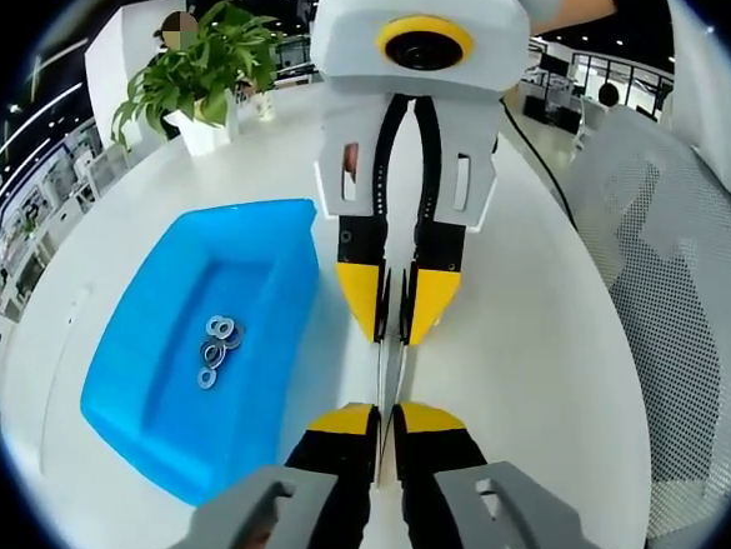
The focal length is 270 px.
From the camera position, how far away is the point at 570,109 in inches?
116.50

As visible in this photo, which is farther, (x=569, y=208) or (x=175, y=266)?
(x=569, y=208)

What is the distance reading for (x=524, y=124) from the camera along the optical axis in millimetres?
3361

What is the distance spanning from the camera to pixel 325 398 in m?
0.12

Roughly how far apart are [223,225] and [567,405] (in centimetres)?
25.5

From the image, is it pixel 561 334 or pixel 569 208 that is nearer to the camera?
pixel 561 334

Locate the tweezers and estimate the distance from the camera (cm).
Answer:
(390, 365), 13.5 cm

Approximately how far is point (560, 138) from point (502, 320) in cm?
488.7

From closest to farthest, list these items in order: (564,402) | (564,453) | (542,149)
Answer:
1. (564,453)
2. (564,402)
3. (542,149)

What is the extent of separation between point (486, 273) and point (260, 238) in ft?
0.53

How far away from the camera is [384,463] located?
0.10m

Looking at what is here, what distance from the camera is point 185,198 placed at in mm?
310

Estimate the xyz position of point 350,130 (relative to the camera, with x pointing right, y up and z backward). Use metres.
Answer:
(-0.007, 0.063, -0.104)

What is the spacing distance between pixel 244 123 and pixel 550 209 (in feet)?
2.54

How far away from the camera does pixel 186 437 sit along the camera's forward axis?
0.10 meters

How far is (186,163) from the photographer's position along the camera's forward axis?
0.45 m

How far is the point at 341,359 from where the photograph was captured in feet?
0.46

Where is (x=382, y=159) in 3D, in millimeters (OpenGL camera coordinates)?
(7, 51, -110)

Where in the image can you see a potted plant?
(198, 71)

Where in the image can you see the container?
(273,265)
